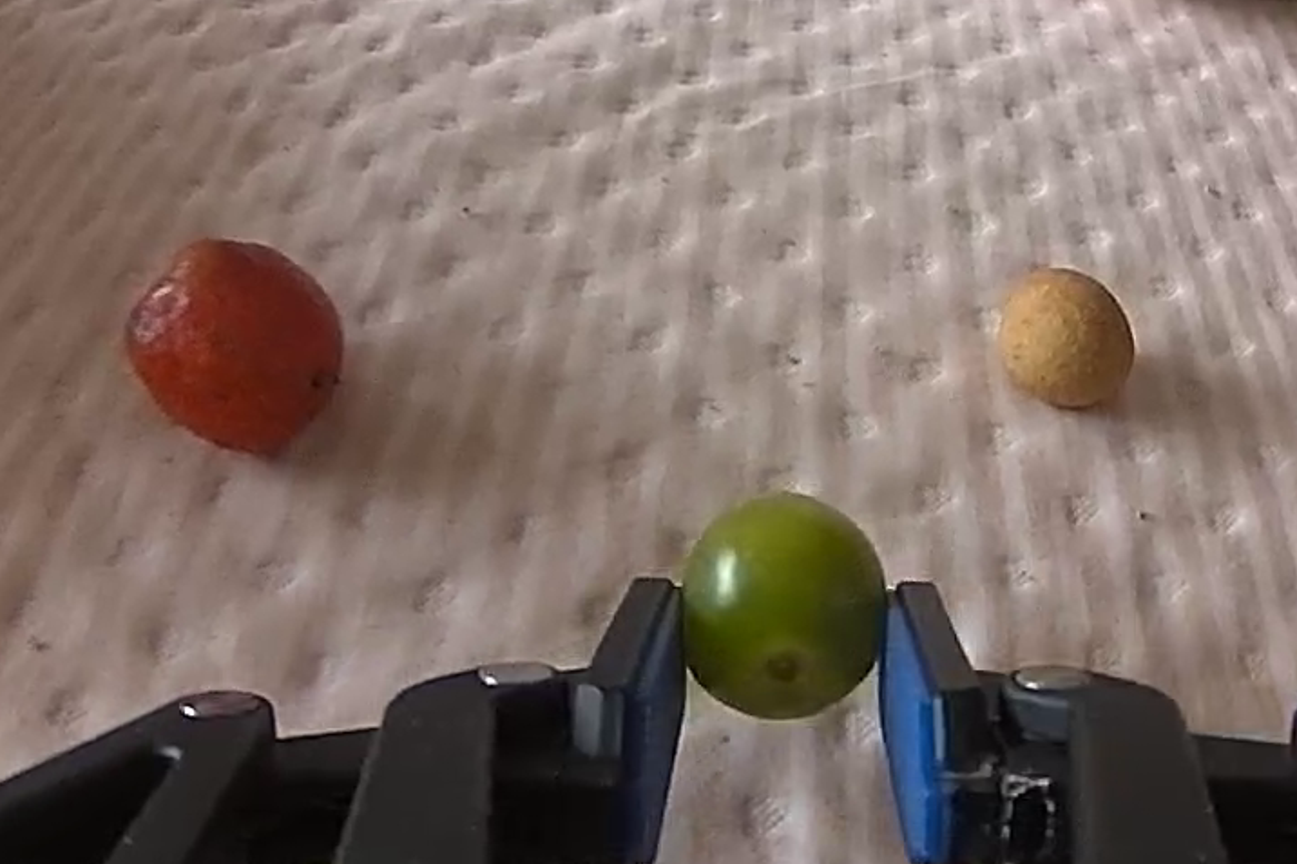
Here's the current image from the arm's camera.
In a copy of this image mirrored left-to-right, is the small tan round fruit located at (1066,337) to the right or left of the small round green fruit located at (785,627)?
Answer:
left
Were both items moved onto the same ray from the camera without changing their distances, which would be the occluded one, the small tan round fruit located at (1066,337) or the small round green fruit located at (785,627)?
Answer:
the small tan round fruit
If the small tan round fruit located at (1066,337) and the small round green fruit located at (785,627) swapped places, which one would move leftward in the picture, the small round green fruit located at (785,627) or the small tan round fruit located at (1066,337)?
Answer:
the small tan round fruit
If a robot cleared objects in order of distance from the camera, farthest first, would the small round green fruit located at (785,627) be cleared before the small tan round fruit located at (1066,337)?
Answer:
no
